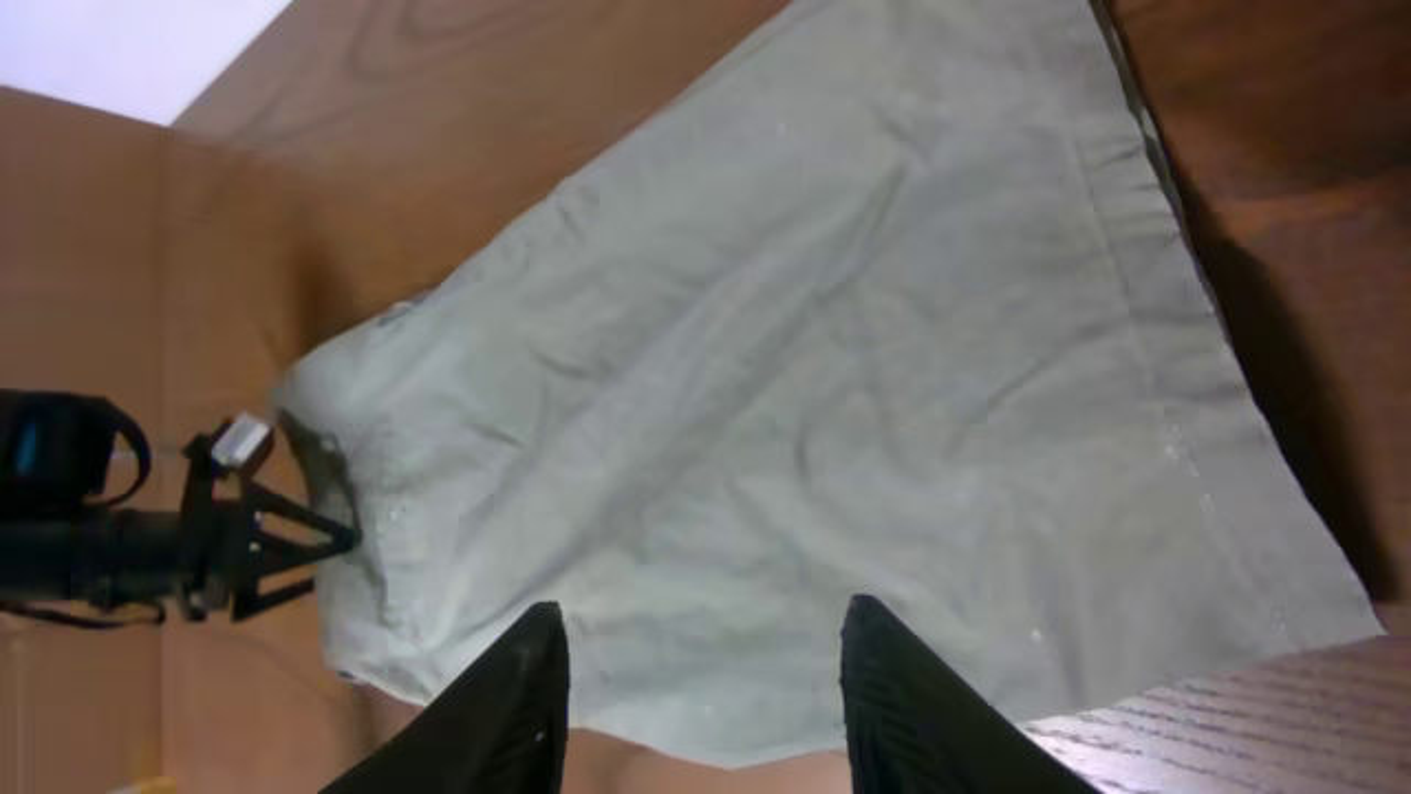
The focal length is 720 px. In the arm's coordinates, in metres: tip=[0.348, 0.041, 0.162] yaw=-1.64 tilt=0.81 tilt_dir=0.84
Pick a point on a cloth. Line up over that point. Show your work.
Cloth: pixel (825, 367)
Spot straight below the gripper: (1046, 517)
Gap right in the image ≈ -0.080 m
Gap up in the image ≈ 0.051 m
Image right, in the arm's axes = (cos(yaw), sin(yaw)) = (cos(-1.64), sin(-1.64)) = (-0.069, -0.998)
Image up, in the arm's axes = (-sin(yaw), cos(yaw)) = (0.998, -0.069)
Move = gap right × image right + gap up × image up = -0.080 × (-0.069, -0.998) + 0.051 × (0.998, -0.069) = (0.056, 0.076) m
Goal = tip + move = (0.348, 0.041) + (0.056, 0.076) = (0.404, 0.117) m
Length of the move = √(0.056² + 0.076²) = 0.094 m
Already lined up (within 0.02 m)? 0.094 ≥ 0.02, so no
